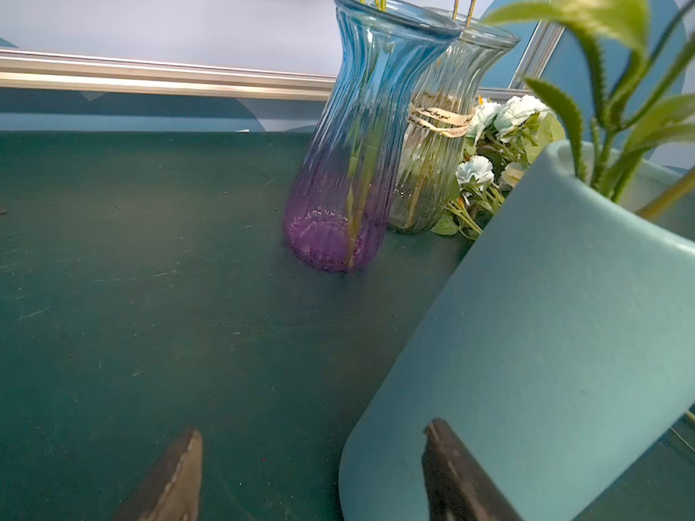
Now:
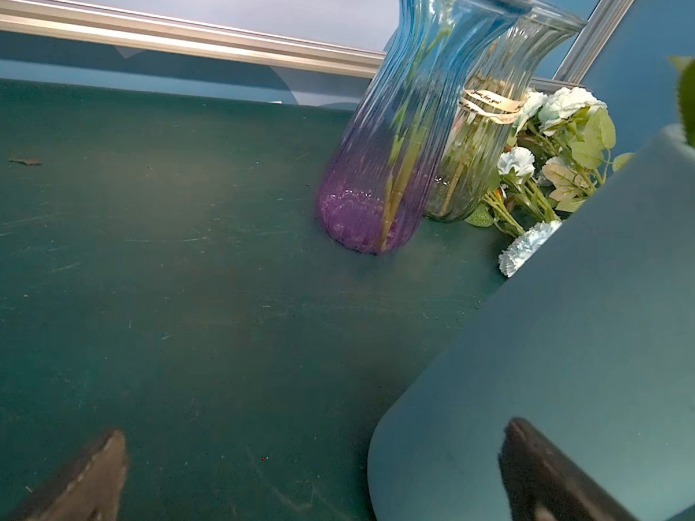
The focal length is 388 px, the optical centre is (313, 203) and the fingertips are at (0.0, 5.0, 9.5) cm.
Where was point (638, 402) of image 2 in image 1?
[541, 392]
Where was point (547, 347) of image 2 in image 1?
[468, 349]
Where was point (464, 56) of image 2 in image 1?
[405, 79]
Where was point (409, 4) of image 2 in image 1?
[349, 37]
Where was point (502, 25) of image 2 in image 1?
[435, 50]
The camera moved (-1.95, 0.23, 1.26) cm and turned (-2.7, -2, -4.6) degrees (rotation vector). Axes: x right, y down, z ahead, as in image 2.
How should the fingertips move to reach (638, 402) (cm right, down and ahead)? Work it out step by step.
In image 1: (541, 392)
Lens distortion: small
Without the rotation = (541, 392) rotated by (2.7, 2, 4.6) degrees = (539, 391)
Shift in x = 539 - 638 = -99 px
Pixels from centre = 539 - 313 = 226 px
Depth = (focal length * move right - pixels from centre * move ahead) / shift = (388 * (-1.95) - 226 * 1.26) / (-99) = (-756.6 - 284.76) / (-99) = -1041.36 / (-99) = 10.5 cm
Right of the camera ~ 8.8 cm
Down from the camera ~ 5.0 cm
Offset = (right, down, depth) - fingertips = (8.8, 5.0, 10.5) - (0.0, 5.0, 9.5) = (8.8, 0.0, 1.0) cm
Is that point where the fingertips would close? no
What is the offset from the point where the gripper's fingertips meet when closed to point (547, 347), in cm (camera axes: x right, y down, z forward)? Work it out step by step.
In image 1: (468, 349)
Lens distortion: small
Without the rotation = (468, 349) rotated by (2.7, 2, 4.6) degrees = (470, 343)
Shift in x = 470 - 547 = -77 px
Pixels from centre = 470 - 313 = 157 px
Depth = (focal length * move right - pixels from centre * move ahead) / shift = (388 * (-1.95) - 157 * 1.26) / (-77) = (-756.6 - 197.82) / (-77) = -954.42 / (-77) = 12.4 cm
Right of the camera ~ 7.5 cm
Down from the camera ~ 4.3 cm
Offset = (right, down, depth) - fingertips = (7.5, 4.3, 12.4) - (0.0, 5.0, 9.5) = (7.5, -0.7, 2.9) cm
Is that point where the fingertips would close? no
